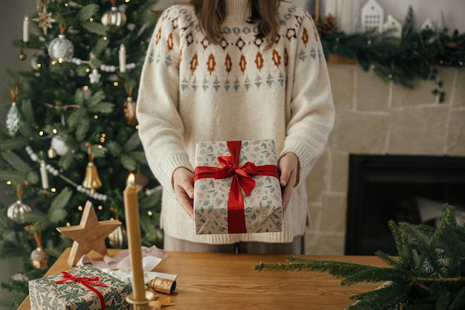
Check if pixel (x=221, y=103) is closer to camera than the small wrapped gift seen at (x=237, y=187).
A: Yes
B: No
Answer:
B
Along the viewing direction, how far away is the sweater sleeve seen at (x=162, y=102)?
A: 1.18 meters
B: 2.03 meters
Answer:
B
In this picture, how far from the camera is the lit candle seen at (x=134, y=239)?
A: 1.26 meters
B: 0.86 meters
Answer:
A
